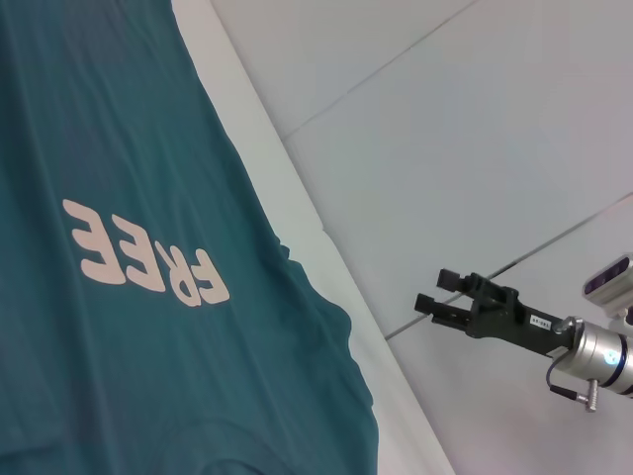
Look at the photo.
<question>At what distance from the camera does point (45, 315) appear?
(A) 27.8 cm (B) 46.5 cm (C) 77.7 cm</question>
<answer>A</answer>
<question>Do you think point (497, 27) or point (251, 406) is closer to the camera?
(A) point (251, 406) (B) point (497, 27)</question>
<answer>A</answer>
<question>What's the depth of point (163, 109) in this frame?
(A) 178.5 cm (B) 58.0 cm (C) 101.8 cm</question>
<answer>B</answer>
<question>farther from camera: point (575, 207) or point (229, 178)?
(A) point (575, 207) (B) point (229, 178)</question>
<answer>A</answer>
